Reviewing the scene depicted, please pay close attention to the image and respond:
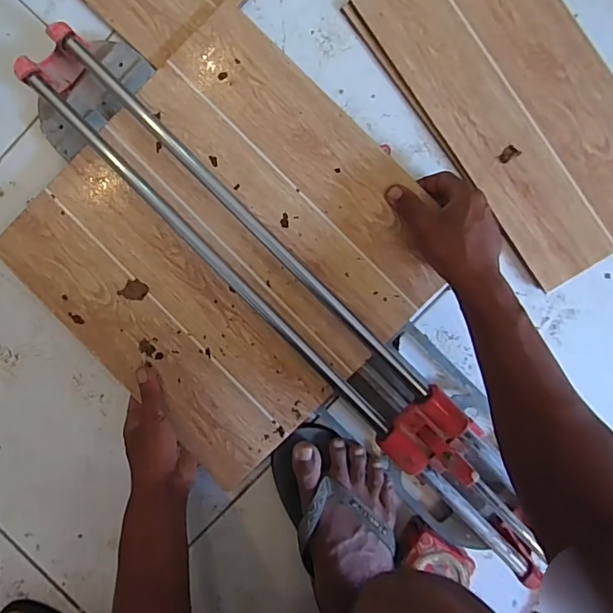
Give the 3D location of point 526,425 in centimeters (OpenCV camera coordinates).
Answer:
(17.8, 9.5, 46.0)

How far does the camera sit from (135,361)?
1.753ft

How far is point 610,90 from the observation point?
556 millimetres

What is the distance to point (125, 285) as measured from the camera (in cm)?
52.1

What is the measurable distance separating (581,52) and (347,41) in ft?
0.824

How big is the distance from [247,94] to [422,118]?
200mm

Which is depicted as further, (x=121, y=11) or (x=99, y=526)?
(x=99, y=526)

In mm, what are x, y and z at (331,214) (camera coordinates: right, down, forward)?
(23, -106, 535)

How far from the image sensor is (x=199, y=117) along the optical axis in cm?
49.7

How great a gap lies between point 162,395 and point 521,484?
0.355 m

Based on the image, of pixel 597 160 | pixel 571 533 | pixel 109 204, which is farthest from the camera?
pixel 597 160

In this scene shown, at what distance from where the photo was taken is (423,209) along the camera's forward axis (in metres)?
0.498

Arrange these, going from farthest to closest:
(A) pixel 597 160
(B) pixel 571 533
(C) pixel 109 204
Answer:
(A) pixel 597 160
(C) pixel 109 204
(B) pixel 571 533

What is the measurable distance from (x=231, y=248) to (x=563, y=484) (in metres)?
0.359

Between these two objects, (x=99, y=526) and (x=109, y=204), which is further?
(x=99, y=526)

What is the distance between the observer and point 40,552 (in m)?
0.596

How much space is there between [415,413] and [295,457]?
0.147 meters

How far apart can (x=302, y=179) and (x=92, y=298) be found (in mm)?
276

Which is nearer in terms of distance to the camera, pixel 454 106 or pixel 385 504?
pixel 454 106

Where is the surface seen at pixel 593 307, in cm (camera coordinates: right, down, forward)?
(31.5, -0.7, 60.9)

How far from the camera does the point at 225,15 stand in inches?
18.92

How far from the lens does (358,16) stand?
518 mm

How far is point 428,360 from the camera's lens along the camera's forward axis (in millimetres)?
603
